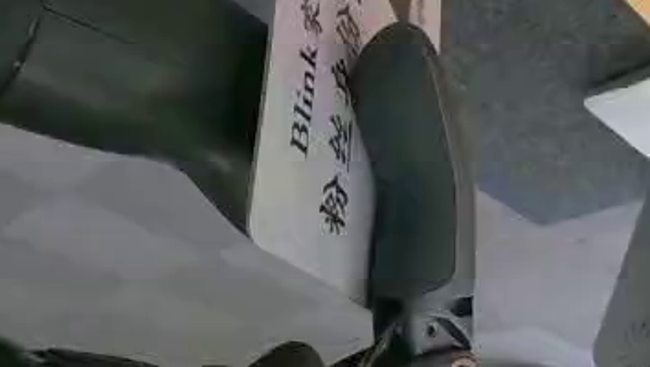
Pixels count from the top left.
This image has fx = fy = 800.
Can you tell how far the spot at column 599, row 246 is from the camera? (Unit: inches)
81.6 inches
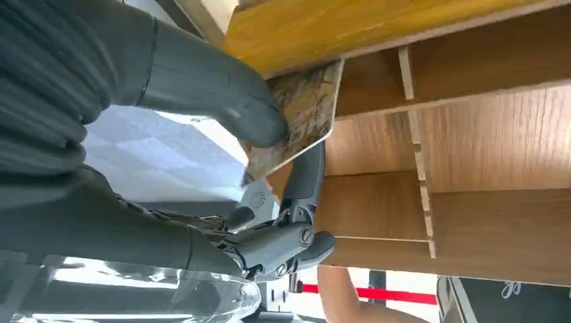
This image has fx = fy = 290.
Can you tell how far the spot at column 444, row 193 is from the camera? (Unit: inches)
9.0 inches
